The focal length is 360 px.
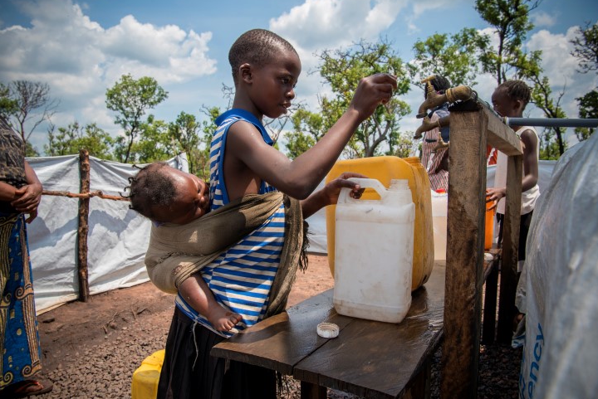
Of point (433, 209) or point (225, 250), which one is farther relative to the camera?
point (433, 209)

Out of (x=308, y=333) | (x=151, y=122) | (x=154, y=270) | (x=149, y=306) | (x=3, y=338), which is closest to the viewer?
(x=308, y=333)

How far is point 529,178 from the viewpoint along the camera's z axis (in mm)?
2552

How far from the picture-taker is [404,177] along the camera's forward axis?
4.84 ft

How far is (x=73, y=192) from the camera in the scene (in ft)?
14.3

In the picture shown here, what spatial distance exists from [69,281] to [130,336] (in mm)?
1391

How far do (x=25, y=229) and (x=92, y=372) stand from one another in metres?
1.30

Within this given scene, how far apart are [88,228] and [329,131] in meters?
4.51

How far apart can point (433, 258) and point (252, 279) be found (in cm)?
92

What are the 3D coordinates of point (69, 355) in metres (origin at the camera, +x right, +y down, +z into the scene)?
(-2.03, 1.38, 3.18)

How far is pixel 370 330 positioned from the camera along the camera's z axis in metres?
1.14

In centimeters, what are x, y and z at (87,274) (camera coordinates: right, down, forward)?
(-262, 94, 447)

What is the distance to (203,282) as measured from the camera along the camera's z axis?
124 cm

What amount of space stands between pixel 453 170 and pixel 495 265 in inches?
71.0

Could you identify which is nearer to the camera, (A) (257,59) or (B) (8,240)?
(A) (257,59)

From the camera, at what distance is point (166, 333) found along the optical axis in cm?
357

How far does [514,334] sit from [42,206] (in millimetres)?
4719

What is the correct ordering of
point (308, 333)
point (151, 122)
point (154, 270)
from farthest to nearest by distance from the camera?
point (151, 122)
point (154, 270)
point (308, 333)

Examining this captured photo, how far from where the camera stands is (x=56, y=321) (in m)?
3.84

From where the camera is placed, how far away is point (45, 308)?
160 inches

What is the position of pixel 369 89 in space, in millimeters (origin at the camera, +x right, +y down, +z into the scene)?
(209, -329, 1078)

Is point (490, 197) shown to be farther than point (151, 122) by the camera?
No

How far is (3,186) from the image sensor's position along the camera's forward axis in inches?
83.1
